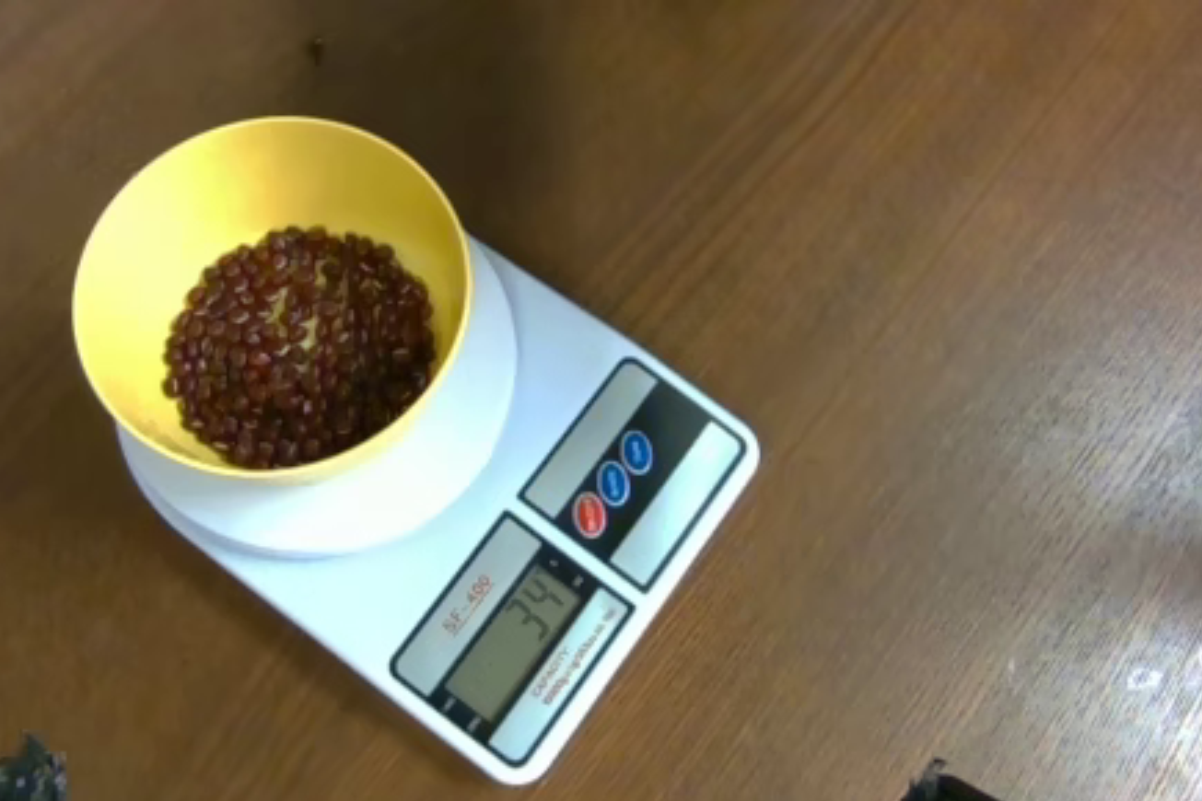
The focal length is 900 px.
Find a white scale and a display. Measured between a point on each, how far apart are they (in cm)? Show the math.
White scale: pixel (476, 564), depth ≈ 30.8 cm
Display: pixel (537, 609), depth ≈ 30.7 cm
Offset in the image plane ≈ 2.6 cm
Depth offset = 30.8 - 30.7 = 0.1 cm
Straight-line distance = √(offset in the image plane² + depth offset²) = √(2.6² + 0.1²) = 2.6 cm
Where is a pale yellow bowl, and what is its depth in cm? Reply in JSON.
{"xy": [266, 175], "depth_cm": 30.0}
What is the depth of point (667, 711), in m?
0.314
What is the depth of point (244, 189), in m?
0.301
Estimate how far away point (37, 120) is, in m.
0.391
